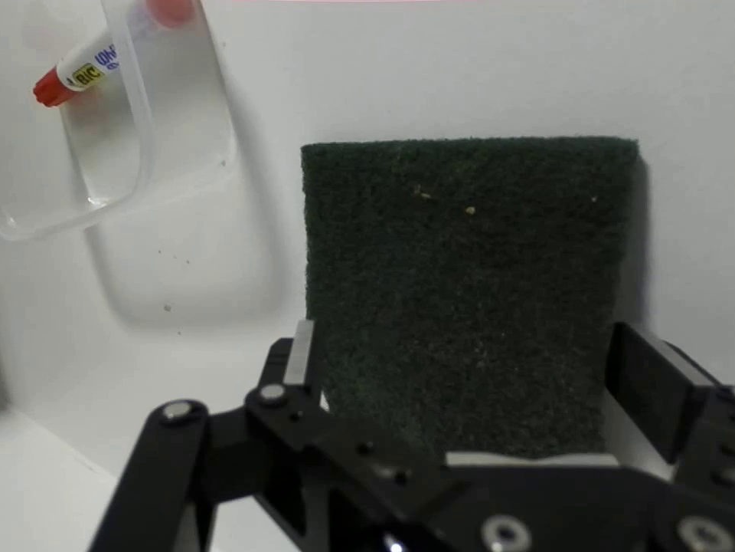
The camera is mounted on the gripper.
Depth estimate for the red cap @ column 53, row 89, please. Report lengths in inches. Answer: 12.0 inches
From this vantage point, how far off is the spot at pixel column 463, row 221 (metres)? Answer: 0.170 metres
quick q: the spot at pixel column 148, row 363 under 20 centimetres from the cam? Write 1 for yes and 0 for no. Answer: 0
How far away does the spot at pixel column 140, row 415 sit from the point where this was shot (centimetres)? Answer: 38.3 centimetres
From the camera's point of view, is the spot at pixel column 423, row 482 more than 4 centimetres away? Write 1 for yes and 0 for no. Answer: 1
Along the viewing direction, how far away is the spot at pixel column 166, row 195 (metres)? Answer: 0.296 metres
